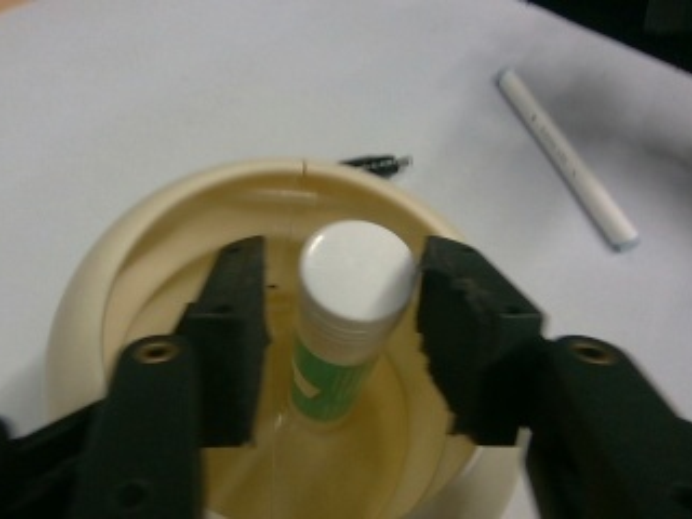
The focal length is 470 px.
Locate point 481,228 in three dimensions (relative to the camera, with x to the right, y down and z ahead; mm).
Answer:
(70, -17, 256)

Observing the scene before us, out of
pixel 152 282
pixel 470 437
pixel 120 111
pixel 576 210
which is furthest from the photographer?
pixel 576 210

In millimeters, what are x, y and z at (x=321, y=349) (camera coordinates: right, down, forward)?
(-6, 19, 102)

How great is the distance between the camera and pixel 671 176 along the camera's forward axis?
1.045ft

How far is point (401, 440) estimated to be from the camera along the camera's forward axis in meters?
0.158

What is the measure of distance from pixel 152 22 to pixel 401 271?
29.3 centimetres

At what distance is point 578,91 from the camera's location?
0.352 meters

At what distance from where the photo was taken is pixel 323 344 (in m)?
0.099

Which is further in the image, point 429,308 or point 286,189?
point 286,189

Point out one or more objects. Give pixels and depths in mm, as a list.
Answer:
- glue stick [347, 325]: 89 mm
- cream holder [124, 293]: 97 mm

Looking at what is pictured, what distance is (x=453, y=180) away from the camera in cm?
27.2

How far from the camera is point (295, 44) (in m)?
0.314

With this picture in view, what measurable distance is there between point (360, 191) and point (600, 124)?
27.9 centimetres

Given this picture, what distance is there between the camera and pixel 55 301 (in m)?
0.181

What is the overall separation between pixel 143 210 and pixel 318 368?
56 millimetres

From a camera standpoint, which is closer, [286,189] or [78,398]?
[78,398]

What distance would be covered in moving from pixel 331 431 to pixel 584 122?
0.277 m

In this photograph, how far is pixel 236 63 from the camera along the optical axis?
28.9 cm
